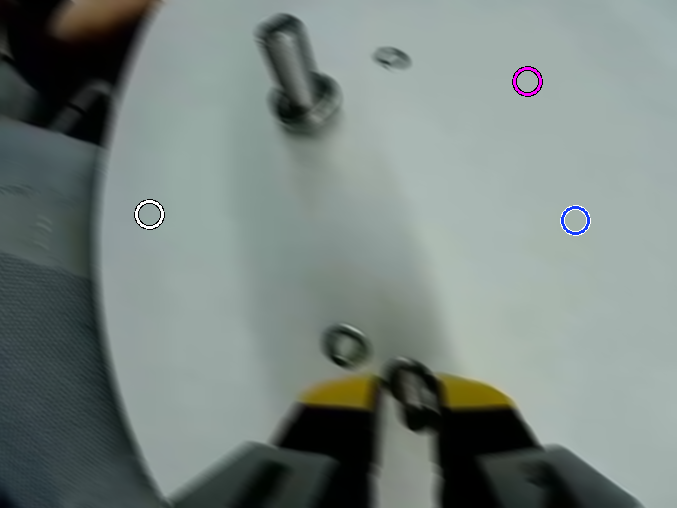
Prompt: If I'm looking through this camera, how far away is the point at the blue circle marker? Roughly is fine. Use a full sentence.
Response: From the look of it, the point at the blue circle marker is 13 cm from the camera.

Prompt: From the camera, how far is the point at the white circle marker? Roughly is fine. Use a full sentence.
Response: The point at the white circle marker appears at a camera distance of 18 cm.

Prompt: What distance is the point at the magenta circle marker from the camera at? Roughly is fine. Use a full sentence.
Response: Measured from the camera, the point at the magenta circle marker is 15 cm away.

